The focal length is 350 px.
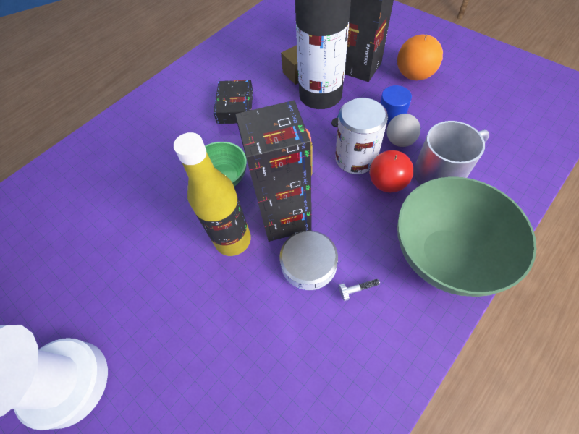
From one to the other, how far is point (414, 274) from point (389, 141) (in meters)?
0.257

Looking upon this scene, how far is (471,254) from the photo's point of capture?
52.7cm

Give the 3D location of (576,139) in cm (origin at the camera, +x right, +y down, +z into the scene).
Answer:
(50.8, -13.6, 62.2)

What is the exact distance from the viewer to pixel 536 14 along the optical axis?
182.9 cm

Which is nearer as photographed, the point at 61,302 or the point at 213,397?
the point at 213,397

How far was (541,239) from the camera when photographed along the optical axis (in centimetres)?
122.8

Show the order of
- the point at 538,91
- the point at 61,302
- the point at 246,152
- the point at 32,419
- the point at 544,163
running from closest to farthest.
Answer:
the point at 246,152 < the point at 32,419 < the point at 61,302 < the point at 544,163 < the point at 538,91

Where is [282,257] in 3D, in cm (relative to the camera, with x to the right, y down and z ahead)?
(-1.0, 5.8, 51.0)

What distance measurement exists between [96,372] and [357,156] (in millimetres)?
479

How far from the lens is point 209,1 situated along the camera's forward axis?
2.064 meters

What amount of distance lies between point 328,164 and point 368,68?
0.230 m

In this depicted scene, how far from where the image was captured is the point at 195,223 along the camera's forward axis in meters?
0.586

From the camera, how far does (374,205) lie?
0.582 m

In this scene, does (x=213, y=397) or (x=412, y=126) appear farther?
(x=412, y=126)

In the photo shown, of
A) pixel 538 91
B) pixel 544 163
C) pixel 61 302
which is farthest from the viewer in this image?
pixel 538 91

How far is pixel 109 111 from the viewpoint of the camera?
728 millimetres

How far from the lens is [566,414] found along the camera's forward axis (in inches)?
38.38

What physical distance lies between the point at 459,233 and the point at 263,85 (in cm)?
47.9

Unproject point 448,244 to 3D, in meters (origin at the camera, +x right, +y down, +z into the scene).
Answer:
(0.242, 0.043, 0.537)

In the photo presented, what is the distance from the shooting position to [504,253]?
0.500 m

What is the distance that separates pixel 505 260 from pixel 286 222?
12.30 inches

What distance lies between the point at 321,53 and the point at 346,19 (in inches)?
2.47
